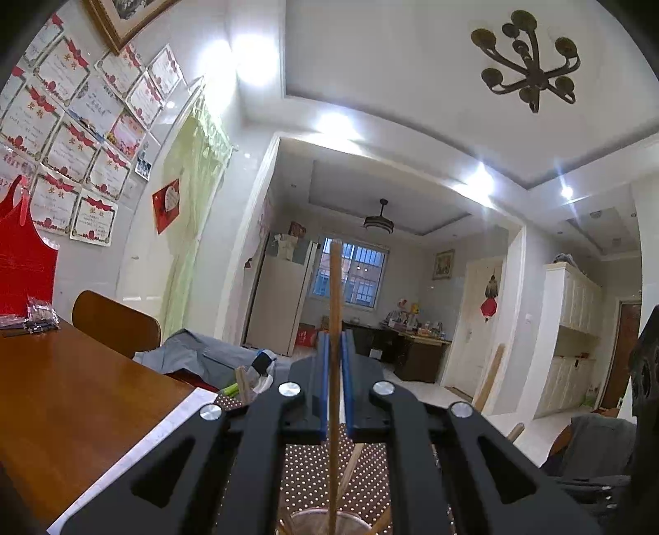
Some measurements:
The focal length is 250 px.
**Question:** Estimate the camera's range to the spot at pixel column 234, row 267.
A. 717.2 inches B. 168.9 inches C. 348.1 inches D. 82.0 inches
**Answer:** D

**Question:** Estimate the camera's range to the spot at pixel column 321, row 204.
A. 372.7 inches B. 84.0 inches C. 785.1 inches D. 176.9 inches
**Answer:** D

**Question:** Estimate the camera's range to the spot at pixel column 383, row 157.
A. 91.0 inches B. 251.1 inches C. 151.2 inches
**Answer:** A

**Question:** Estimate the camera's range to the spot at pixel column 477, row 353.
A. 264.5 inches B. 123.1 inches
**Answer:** B

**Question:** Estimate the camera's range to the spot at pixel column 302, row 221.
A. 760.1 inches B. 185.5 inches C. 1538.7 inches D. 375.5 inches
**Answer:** B

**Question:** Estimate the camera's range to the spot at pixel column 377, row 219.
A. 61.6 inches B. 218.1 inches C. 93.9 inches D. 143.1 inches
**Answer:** D

